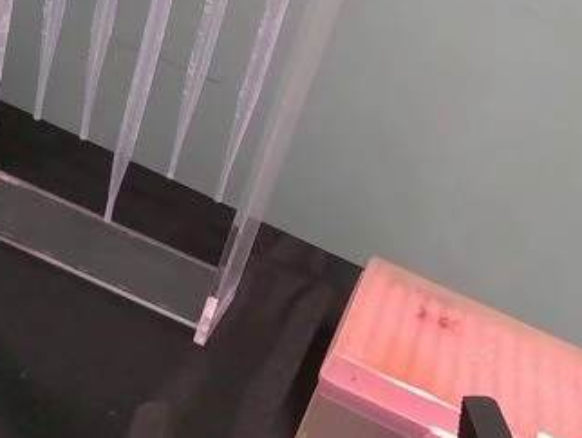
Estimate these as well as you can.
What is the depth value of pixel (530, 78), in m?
0.642
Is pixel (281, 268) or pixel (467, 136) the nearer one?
pixel (281, 268)
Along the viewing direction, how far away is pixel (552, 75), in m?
0.635
